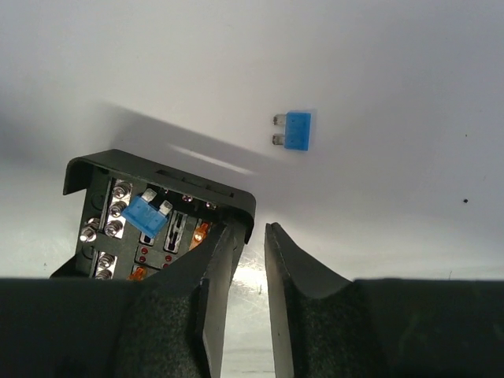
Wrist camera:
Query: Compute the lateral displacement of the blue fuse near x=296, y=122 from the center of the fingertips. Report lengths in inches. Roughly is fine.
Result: right 1
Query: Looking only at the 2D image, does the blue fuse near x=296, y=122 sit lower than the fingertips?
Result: No
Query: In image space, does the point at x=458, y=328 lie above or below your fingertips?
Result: Below
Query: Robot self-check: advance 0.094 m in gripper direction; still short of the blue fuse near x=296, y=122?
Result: No
